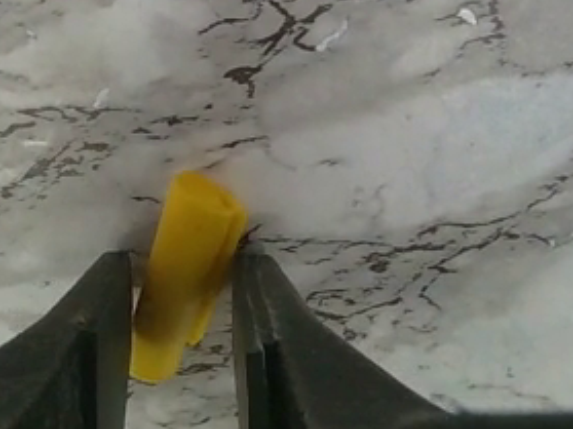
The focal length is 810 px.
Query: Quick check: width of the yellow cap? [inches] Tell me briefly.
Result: The real width of the yellow cap is roughly 0.6 inches.
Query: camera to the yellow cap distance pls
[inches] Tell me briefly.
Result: The range from the camera to the yellow cap is 5.5 inches.
